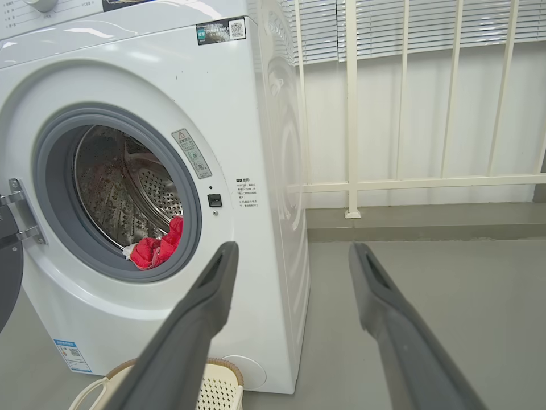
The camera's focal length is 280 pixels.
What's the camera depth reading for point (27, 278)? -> 60.2 cm
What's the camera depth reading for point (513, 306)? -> 73.0 cm
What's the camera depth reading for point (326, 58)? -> 111.0 cm
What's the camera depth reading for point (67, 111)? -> 45.8 cm
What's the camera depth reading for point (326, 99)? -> 117.2 cm
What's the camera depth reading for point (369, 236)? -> 116.2 cm
